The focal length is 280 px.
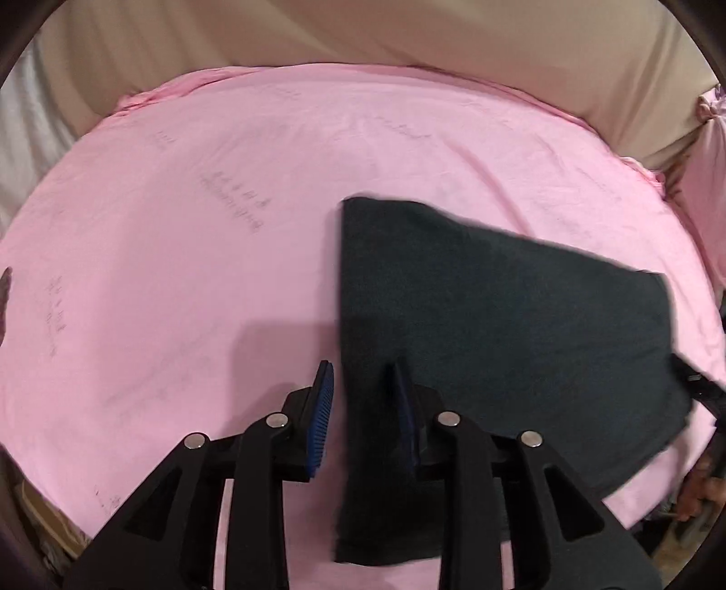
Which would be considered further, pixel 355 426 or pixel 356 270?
pixel 356 270

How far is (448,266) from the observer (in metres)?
0.176

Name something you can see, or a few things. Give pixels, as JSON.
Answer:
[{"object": "beige fabric backdrop", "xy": [363, 32]}]

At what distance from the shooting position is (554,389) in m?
0.137

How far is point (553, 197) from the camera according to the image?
0.255 metres

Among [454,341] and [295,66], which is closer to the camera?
[454,341]

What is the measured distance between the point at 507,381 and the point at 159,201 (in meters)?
0.331

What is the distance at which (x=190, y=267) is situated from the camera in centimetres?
17.7

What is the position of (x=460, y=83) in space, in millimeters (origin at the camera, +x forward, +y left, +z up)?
(398, -194, 411)

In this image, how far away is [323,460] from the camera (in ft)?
0.401

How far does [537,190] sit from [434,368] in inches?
10.11

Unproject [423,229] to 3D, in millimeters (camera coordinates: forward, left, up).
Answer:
(191, -45, 47)

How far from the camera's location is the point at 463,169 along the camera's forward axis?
26.1 centimetres

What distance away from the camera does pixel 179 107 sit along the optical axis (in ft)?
1.172

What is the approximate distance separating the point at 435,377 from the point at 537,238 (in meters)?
0.172

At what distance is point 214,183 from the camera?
0.228 m

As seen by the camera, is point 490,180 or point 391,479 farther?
point 490,180

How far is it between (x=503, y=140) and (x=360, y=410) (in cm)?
39.8
